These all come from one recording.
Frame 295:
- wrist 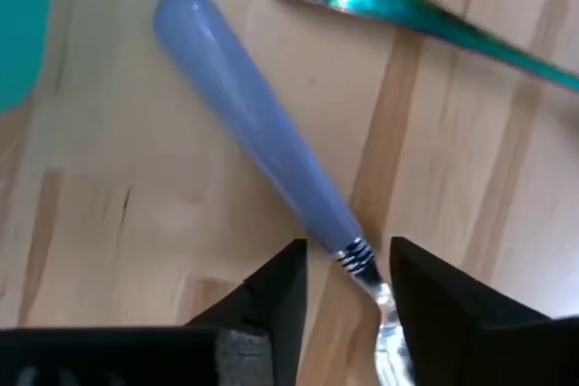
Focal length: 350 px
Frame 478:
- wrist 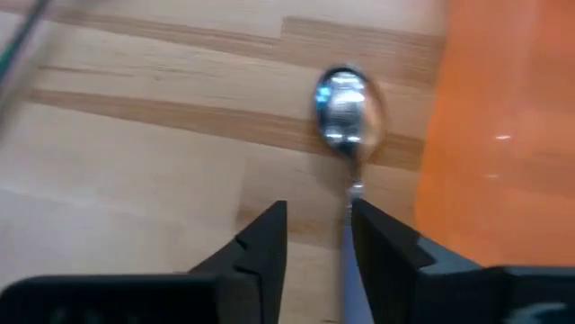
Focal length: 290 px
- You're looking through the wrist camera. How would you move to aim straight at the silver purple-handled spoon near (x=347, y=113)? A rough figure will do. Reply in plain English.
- Move 0.02 m to the right and 0.03 m up.
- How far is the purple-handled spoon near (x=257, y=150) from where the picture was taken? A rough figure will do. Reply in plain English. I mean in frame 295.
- It's about 0.10 m away.
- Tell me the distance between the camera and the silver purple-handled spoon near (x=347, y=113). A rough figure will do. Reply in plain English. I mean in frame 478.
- Looks like 0.14 m.
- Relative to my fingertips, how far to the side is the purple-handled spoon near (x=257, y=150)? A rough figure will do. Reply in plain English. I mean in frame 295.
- Roughly 0.03 m to the left for the purple-handled spoon near (x=257, y=150).
